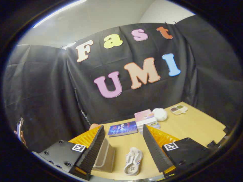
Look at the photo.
> Determine whether the surface at (135, 85) or the dark blue book at (122, 128) is closer to the camera. Answer in JSON.
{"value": "dark blue book at (122, 128)"}
> Determine whether the tan table at (189, 126) or the white fluffy ball at (160, 113) is closer to the camera. Answer in JSON.
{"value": "tan table"}
> Determine whether the surface at (188, 112) or the small palette-like tray at (178, 109) is closer to the camera. Answer in JSON.
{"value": "surface at (188, 112)"}
> Determine whether the pink cover at (145, 116) or the surface at (121, 49) is closer to the camera. Answer in JSON.
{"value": "pink cover at (145, 116)"}
> Determine whether the surface at (91, 128) or the surface at (96, 56) is closer to the camera. Answer in JSON.
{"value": "surface at (91, 128)"}
> Determine whether the surface at (129, 150) or the surface at (170, 61) is closer to the camera. Answer in JSON.
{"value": "surface at (129, 150)"}
